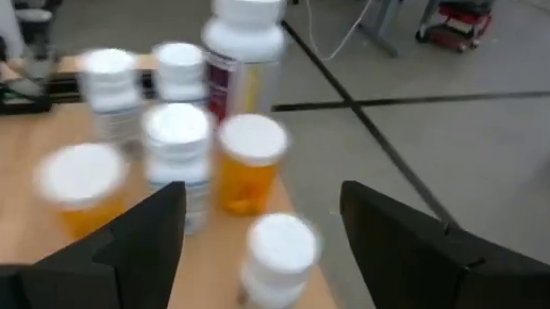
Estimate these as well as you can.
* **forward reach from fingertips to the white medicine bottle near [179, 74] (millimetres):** 158
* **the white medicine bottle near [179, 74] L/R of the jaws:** left
